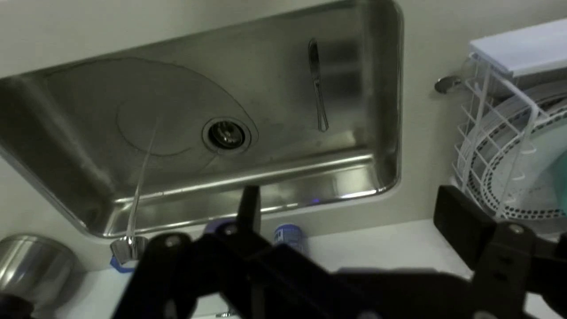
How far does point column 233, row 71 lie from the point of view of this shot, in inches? About 25.5 in from the camera.
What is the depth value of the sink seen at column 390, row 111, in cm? 61.0 cm or so.
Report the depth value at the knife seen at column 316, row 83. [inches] I'd estimate 26.1 in.
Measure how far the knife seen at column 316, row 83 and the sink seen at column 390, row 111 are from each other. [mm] Straight line: 157 mm.
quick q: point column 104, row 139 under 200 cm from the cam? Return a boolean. True
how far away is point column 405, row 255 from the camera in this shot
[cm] Around 69.5 cm.
